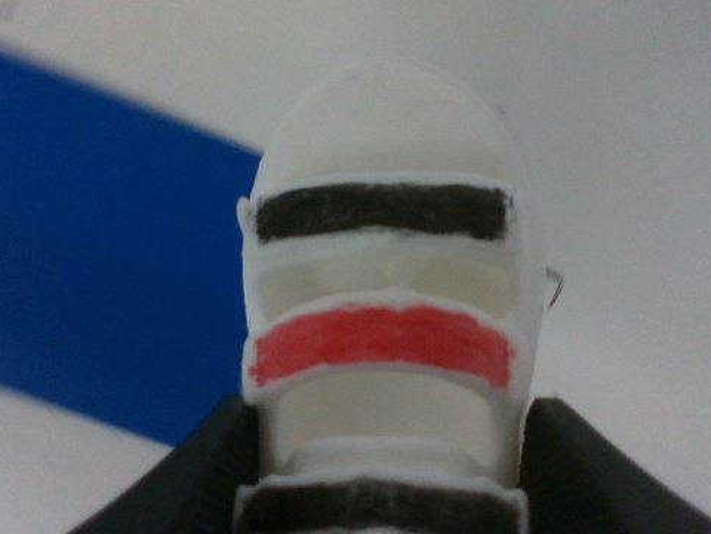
Q: Which of these is closer to the viewer: pixel (582, 125) or pixel (467, 276)?
A: Pixel (467, 276).
Q: Point to the red strap.
A: (382, 343)
Q: is the camera less than 16 centimetres away from pixel (265, 402)
(yes/no)
A: Yes.
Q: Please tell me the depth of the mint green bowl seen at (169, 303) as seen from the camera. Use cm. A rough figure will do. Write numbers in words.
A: Not found.
